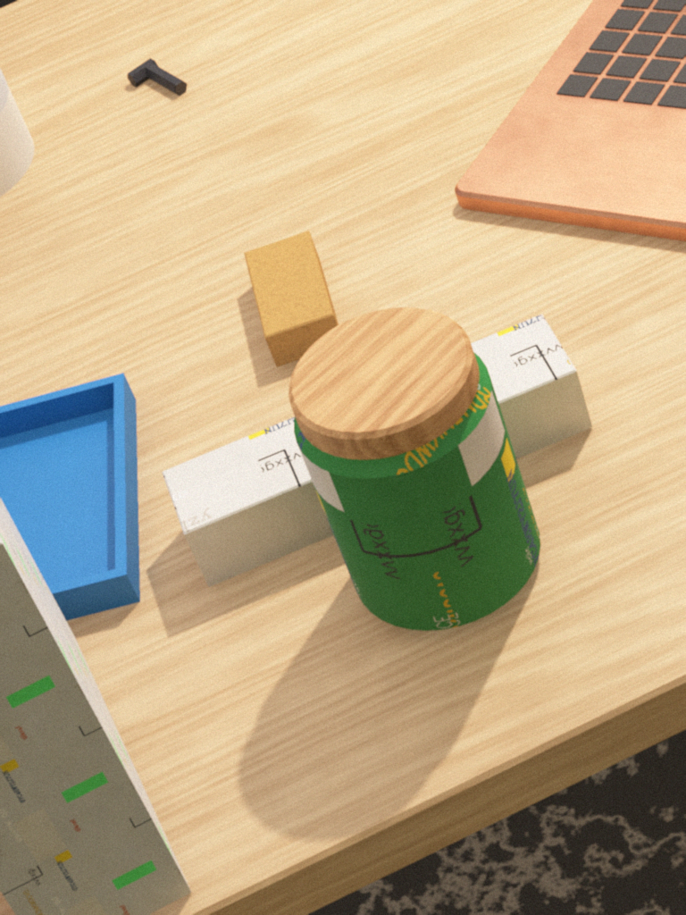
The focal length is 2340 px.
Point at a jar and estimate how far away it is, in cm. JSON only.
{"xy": [414, 468], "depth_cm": 89.6}
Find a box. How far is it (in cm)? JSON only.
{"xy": [290, 296], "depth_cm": 111.9}
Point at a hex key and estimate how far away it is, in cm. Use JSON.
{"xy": [156, 76], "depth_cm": 131.8}
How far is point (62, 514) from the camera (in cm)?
107.8
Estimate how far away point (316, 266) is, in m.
1.130
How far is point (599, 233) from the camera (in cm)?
112.1
